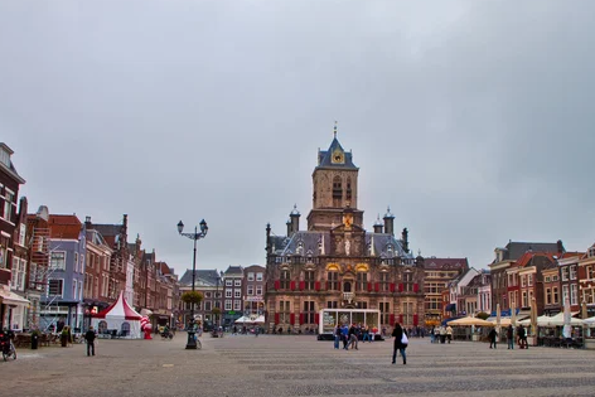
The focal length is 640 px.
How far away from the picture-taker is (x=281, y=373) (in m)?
20.0

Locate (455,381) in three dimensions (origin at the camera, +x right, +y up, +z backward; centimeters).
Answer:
(427, -493, -1723)

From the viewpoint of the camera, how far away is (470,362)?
25.8 m

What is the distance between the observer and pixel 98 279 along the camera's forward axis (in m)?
70.1

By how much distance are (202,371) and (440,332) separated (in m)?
40.2

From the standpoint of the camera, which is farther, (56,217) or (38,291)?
(56,217)

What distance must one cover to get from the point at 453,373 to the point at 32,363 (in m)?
14.9

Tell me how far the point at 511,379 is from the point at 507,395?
385cm

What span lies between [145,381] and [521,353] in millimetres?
24495

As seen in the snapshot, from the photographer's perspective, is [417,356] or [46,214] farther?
[46,214]

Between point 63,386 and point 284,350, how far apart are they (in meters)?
21.7

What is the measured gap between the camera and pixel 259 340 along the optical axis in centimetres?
6073

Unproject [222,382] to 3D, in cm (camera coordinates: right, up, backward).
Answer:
(-200, -491, -1725)

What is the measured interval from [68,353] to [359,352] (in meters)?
15.4

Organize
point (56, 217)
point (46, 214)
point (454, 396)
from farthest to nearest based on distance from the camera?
1. point (56, 217)
2. point (46, 214)
3. point (454, 396)

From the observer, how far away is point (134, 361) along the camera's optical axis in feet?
87.2

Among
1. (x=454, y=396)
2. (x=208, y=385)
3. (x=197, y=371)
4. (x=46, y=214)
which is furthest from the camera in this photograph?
(x=46, y=214)

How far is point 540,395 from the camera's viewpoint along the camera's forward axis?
45.4ft

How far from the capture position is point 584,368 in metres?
21.8

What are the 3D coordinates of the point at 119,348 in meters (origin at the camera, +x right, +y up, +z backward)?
(-10.53, -8.87, -38.46)

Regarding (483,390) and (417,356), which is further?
(417,356)

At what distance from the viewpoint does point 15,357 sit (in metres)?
26.0

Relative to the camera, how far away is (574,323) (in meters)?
45.0
